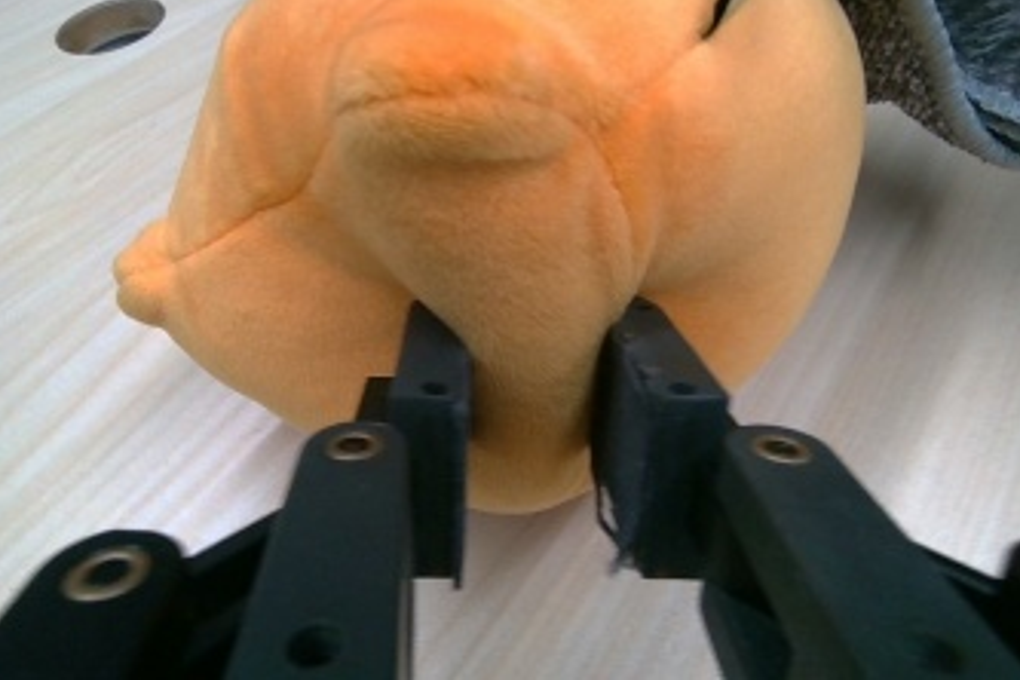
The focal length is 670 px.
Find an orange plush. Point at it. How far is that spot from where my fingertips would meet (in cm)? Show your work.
Where the fingertips would meet: at (531, 357), depth ≈ 11.4 cm
Orange plush: at (525, 136), depth ≈ 7.8 cm
Forward = object depth − fingertip depth = 7.8 − 11.4 = -3.6 cm
Right of the fingertips ≈ -0.4 cm
Down from the fingertips ≈ -2.8 cm
Straight-line distance = √(forward² + right² + down²) = √((-3.6)² + (-0.4)² + (-2.8)²) = 4.6 cm
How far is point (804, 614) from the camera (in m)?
0.05
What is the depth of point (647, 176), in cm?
8.9
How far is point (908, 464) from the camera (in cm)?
15.2
